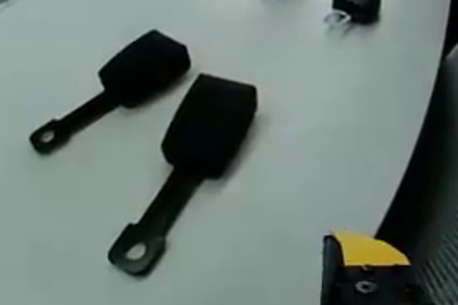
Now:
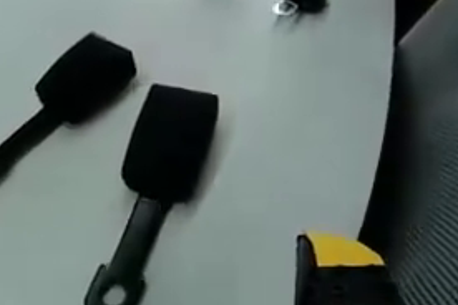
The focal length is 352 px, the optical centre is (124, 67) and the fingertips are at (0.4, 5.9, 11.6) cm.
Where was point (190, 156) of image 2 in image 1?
[227, 138]
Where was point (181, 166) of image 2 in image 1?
[217, 146]
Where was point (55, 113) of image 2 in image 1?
[114, 96]
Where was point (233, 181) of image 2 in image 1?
[267, 163]
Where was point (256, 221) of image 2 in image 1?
[285, 200]
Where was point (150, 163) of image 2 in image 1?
[187, 140]
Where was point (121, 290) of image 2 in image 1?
[144, 248]
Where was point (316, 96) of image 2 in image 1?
[356, 98]
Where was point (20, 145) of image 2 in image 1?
[80, 119]
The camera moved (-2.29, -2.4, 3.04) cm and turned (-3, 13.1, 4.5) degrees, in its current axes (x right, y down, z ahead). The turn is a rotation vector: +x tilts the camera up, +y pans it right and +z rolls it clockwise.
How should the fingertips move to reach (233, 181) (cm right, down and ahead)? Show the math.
Match in image 1: (267, 163)
Lens distortion: too large to triangulate
Estimated depth ≈ 21.5 cm
Right of the camera ≈ 7.2 cm
Down from the camera ≈ 7.5 cm
From the fingertips = (right, down, depth) - fingertips = (7.2, 7.5, 21.5) - (0.4, 5.9, 11.6) = (6.8, 1.6, 9.9) cm
If I closed now, would that point be between the fingertips? no
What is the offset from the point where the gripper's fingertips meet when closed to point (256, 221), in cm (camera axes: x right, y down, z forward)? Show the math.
Match in image 1: (285, 200)
Lens distortion: large, but it has little effect on this depth
With the camera's turn undone = (285, 200) rotated by (3, -13.1, -4.5) degrees = (202, 162)
Shift in y = 162 - 221 = -59 px
Pixels from centre = 162 - 67 = 95 px
Depth = (focal length × move down - pixels from centre × move ahead) / shift = (352 × (-2.4) - 95 × 3.04) / (-59) = (-844.8 - 288.8) / (-59) = -1133.6 / (-59) = 19.2 cm
Right of the camera ≈ 8.2 cm
Down from the camera ≈ 9.5 cm
From the fingertips = (right, down, depth) - fingertips = (8.2, 9.5, 19.2) - (0.4, 5.9, 11.6) = (7.8, 3.6, 7.6) cm
If I closed now, would that point be between the fingertips? no
